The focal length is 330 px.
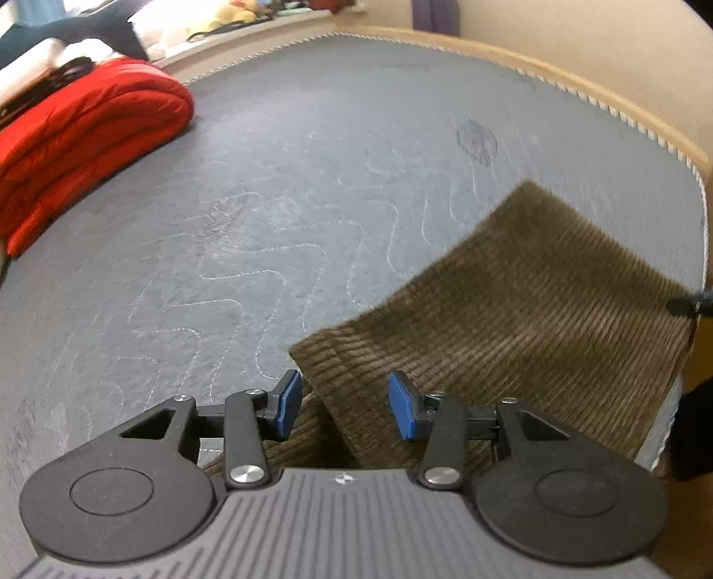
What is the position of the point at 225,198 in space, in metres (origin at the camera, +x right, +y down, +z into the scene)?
(-0.177, -0.153, 0.448)

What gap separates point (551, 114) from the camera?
535mm

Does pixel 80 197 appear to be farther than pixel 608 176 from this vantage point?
Yes

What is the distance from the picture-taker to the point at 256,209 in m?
0.42

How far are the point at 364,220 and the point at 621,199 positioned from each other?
1.308 feet

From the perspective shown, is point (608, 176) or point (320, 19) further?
point (320, 19)

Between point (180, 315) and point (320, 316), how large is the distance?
156 millimetres

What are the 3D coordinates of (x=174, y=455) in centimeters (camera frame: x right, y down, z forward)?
(-3.9, 3.5, 6.3)

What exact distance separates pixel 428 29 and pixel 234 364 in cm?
151.2

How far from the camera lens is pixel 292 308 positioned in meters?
0.31

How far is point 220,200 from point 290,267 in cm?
19.7

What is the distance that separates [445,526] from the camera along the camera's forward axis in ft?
0.16

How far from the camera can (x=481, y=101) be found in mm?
576

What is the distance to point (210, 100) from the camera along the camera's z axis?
2.636 ft

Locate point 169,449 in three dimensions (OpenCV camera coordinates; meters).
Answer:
(-0.042, 0.035, 0.065)

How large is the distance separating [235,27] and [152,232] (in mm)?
1254

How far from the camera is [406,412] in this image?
0.346 feet

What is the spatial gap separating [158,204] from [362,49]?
98.4 cm

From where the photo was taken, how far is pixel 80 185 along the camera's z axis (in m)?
0.55

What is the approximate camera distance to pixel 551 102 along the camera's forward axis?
1.906 feet

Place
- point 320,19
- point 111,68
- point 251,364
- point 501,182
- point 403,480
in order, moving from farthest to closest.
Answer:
point 320,19
point 111,68
point 501,182
point 251,364
point 403,480

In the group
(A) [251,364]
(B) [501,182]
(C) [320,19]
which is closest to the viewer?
(A) [251,364]

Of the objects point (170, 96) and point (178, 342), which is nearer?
point (178, 342)
